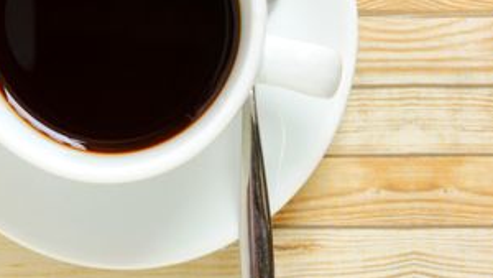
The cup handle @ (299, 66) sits 38.1 cm from the camera.
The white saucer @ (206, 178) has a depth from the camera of 43.0 cm.
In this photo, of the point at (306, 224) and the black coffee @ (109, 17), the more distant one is the point at (306, 224).
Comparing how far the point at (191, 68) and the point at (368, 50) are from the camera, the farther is the point at (368, 50).
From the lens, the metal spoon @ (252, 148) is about 42.0 cm away.
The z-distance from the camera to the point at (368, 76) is 47.4 cm.
